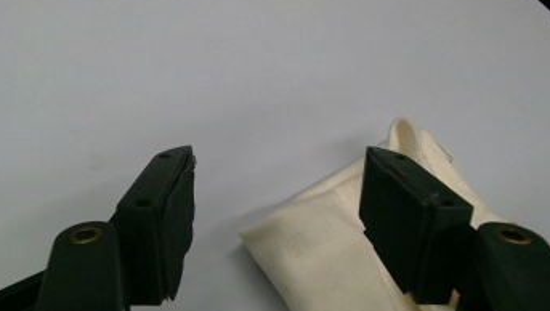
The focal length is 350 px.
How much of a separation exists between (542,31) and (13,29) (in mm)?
421

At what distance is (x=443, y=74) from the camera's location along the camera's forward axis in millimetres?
260

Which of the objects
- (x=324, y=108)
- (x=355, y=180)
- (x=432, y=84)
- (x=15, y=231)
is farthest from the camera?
(x=432, y=84)

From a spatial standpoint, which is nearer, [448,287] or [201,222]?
[448,287]

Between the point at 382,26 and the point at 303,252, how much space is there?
0.646ft

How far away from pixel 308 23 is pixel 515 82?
17.3cm

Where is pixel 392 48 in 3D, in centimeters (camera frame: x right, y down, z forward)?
(8.3, -7.6, 25.6)

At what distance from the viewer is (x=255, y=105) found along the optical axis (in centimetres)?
19.4

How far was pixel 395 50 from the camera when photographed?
0.257 m

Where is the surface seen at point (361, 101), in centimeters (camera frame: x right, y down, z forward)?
(5.3, -3.3, 22.0)

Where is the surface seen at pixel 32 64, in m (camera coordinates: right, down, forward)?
(-0.120, -0.045, 0.165)

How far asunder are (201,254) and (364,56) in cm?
17.3

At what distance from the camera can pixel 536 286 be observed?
60 mm

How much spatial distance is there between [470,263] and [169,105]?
0.489 ft

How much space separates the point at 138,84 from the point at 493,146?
8.84 inches

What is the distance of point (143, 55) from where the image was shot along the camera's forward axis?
0.618 feet

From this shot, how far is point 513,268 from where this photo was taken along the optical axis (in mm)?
64

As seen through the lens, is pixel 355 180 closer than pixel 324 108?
Yes

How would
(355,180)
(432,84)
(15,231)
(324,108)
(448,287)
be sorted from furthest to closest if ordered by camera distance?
1. (432,84)
2. (324,108)
3. (355,180)
4. (15,231)
5. (448,287)

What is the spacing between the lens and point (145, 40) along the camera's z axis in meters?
0.193

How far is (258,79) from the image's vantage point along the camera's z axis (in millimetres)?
204

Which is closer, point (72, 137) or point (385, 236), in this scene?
point (385, 236)

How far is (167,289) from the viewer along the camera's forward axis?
0.073 m
